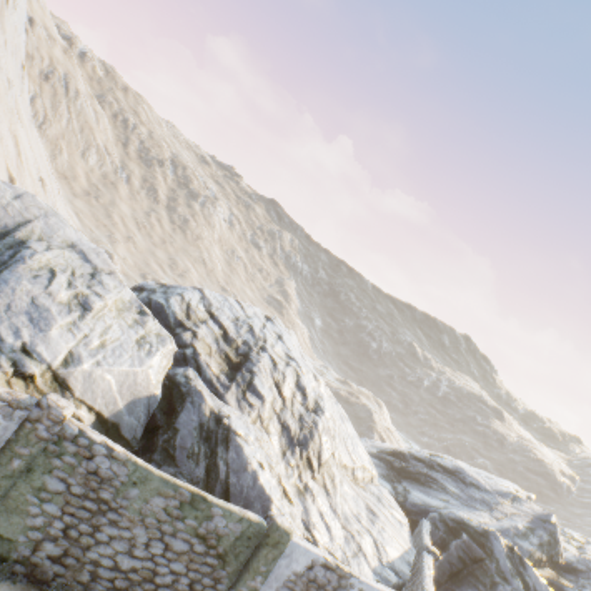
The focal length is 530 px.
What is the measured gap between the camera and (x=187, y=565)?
573 inches

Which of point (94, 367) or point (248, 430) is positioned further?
point (248, 430)

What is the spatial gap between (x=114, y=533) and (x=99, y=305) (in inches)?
241

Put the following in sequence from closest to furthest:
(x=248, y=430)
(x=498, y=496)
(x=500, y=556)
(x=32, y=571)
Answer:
(x=32, y=571) < (x=248, y=430) < (x=500, y=556) < (x=498, y=496)

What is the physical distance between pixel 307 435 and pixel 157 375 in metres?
8.09

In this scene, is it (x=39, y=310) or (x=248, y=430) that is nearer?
(x=39, y=310)

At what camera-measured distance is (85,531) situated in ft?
45.1

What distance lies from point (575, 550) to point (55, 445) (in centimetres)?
3563

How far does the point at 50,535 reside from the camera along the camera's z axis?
44.5 ft

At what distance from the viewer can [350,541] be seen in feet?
70.4

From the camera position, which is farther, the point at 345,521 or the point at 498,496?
the point at 498,496

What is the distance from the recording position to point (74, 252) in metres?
18.9

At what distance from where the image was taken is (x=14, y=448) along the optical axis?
12994mm

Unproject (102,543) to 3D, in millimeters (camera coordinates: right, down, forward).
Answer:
(-4093, 5306, 13886)

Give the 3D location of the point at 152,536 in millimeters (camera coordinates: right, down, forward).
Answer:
(-3100, 5365, 14188)

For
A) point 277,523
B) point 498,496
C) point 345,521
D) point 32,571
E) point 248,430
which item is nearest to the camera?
point 32,571

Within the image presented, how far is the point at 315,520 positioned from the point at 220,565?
6590 mm

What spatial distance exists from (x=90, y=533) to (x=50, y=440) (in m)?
2.34

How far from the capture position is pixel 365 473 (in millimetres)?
30563

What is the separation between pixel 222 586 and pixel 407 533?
46.1ft

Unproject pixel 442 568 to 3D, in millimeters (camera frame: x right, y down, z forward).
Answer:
(7015, 12221, 26243)

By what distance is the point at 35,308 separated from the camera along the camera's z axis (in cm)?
1511

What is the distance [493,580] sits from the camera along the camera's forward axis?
986 inches
